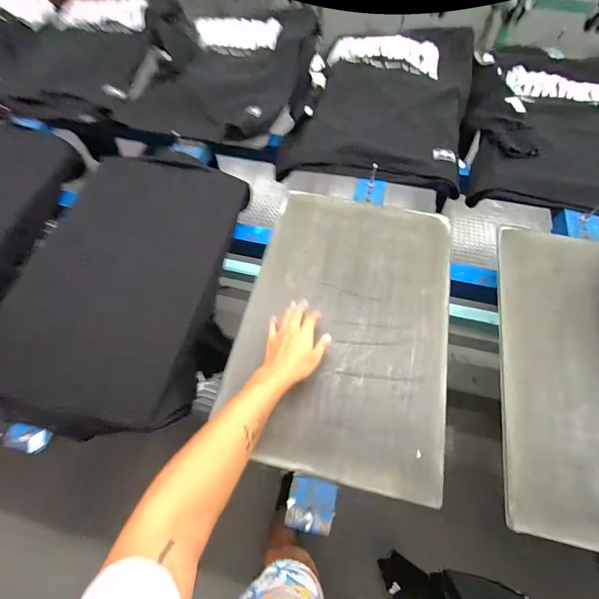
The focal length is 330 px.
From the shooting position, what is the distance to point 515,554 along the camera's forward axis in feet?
2.90

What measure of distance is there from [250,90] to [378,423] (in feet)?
3.40

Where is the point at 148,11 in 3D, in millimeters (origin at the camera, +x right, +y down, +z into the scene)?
(-554, -1054, 1216)

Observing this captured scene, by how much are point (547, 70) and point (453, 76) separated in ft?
0.94

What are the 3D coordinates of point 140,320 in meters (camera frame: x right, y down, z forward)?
(-0.476, 0.063, 0.993)

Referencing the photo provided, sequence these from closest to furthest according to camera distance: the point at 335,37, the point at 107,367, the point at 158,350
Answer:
the point at 107,367
the point at 158,350
the point at 335,37

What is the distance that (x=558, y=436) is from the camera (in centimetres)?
57.8

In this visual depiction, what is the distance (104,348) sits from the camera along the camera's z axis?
911mm

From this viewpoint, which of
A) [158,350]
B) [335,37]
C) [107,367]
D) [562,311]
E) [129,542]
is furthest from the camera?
[335,37]

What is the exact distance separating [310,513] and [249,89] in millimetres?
1148

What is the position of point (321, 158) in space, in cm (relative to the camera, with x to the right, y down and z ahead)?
(6.3, -40.4, 95.2)

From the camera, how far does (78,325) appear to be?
34.35 inches

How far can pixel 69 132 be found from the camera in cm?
148.8

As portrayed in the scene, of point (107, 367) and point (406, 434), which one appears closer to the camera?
point (406, 434)

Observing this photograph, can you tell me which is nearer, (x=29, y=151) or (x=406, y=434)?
(x=406, y=434)

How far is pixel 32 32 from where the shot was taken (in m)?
1.29

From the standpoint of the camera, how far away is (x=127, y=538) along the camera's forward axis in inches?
12.56

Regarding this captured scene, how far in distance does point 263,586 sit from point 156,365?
0.63 meters

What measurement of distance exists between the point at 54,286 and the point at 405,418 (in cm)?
87.6

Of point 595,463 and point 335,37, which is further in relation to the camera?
point 335,37

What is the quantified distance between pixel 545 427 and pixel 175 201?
3.589 ft

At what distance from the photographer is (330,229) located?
0.78 metres

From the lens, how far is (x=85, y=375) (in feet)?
2.85
